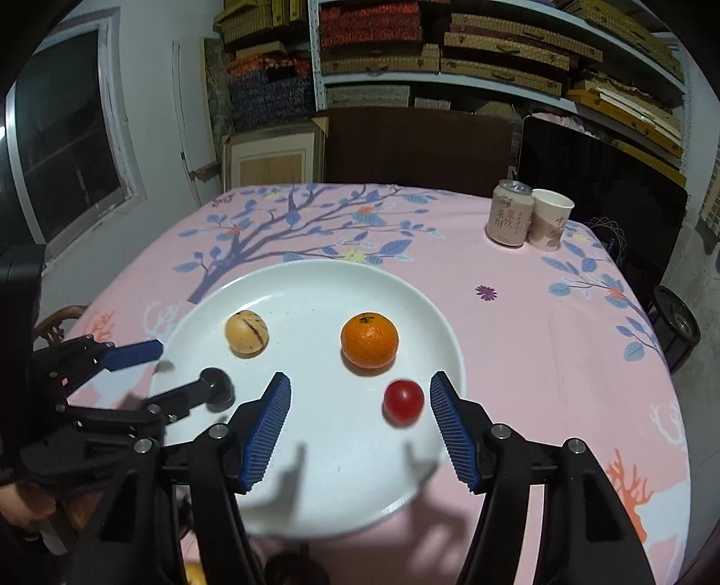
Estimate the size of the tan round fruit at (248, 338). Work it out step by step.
True size ≈ 4.1 cm
Opposite edges: (237, 312), (256, 355)
Size in the image = √((256 - 237)² + (355 - 312)²) = 47 px
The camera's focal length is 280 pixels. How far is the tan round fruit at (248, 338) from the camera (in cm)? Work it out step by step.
Depth = focal length · true size / size in the image = 280 · 4.1 / 47 = 24.4 cm
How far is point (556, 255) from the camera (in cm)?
35.2
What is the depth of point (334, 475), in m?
0.16
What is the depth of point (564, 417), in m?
0.18
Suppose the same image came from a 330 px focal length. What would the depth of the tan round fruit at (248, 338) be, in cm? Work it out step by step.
Depth = focal length · true size / size in the image = 330 · 4.1 / 47 = 28.8 cm
